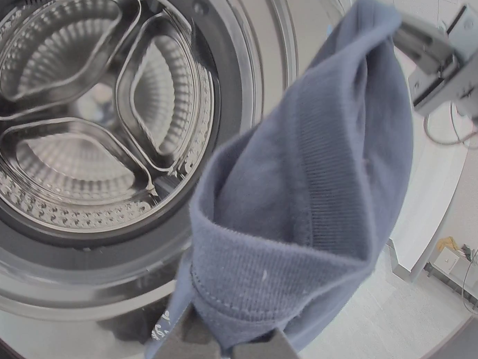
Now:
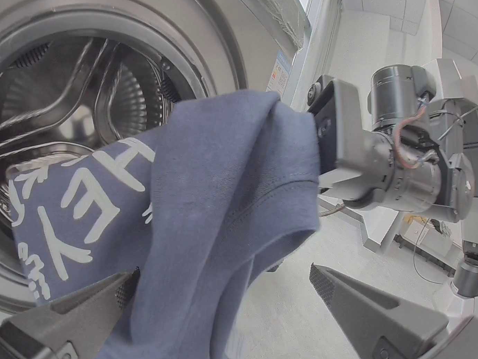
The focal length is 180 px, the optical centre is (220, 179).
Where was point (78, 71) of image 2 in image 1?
[103, 45]
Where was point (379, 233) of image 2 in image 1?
[410, 259]
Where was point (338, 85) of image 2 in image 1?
moved
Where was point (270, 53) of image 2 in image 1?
[320, 24]
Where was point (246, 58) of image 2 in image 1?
[295, 20]
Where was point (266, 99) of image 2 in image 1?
moved
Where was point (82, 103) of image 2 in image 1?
[104, 78]
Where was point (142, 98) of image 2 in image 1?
[170, 81]
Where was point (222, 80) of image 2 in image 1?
[267, 39]
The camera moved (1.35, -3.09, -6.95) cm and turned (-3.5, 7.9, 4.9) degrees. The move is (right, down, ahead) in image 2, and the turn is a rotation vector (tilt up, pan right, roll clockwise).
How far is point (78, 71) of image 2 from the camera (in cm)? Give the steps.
In image 1: (103, 45)
Lens distortion: too large to triangulate
Depth by eye ≈ 28.6 cm
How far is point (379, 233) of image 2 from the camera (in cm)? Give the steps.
In image 1: (410, 259)
Lens distortion: too large to triangulate
Depth by eye ≈ 129.7 cm
